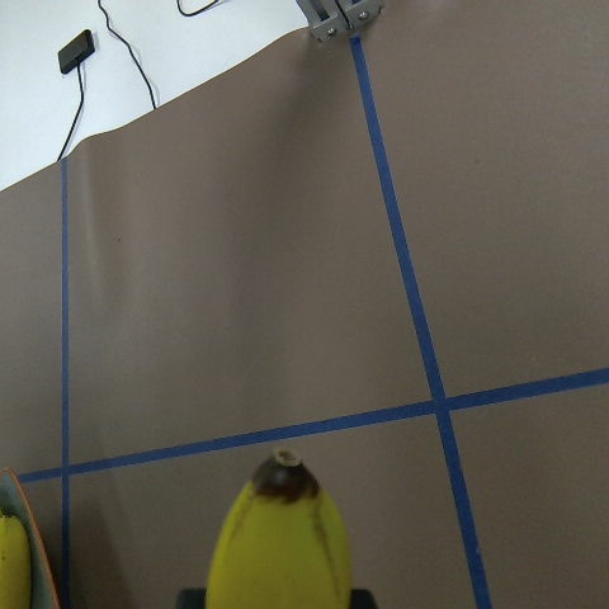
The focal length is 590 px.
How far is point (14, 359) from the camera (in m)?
0.73
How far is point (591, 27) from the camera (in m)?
0.45
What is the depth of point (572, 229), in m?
0.43
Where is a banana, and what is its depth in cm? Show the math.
Position in the image: (281, 557)
Opposite edges: (222, 529), (344, 529)
Apparent span = 344 - 222 = 122 px
Real span ≈ 2.8 cm
Depth = focal length * real span / apparent span = 590 * 2.8 / 122 = 13.5 cm
